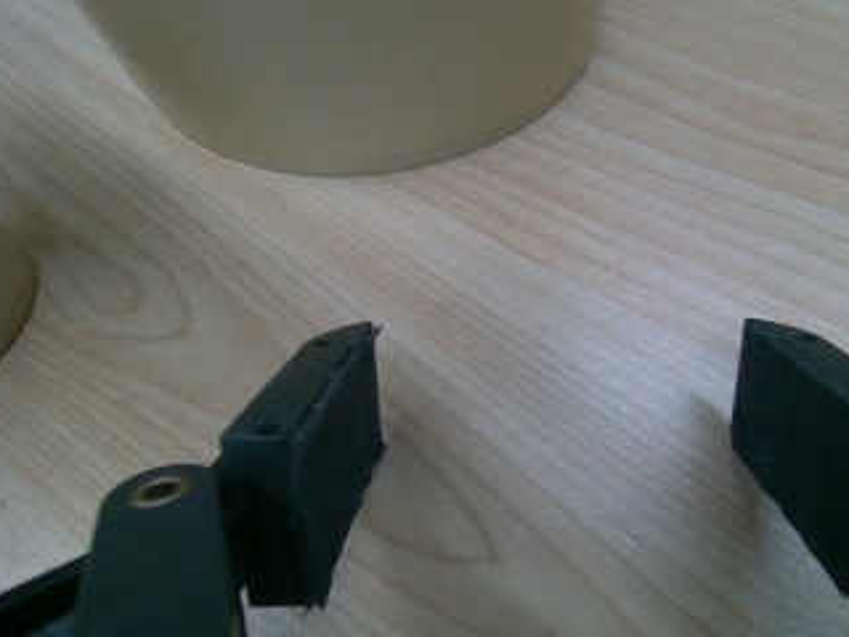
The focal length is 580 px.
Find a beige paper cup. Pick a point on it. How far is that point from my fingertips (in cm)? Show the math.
Where the fingertips would meet: pixel (553, 352), depth ≈ 11.2 cm
Beige paper cup: pixel (325, 86), depth ≈ 11.5 cm
Ahead = object depth − fingertip depth = 11.5 − 11.2 = 0.3 cm
Right of the fingertips ≈ -4.6 cm
Down from the fingertips ≈ -5.3 cm
Distance = √(ahead² + right² + down²) = √(0.3² + (-4.6)² + (-5.3)²) = 7.0 cm
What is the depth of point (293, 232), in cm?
13.0
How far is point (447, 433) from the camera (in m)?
0.106
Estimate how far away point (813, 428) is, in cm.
7.0
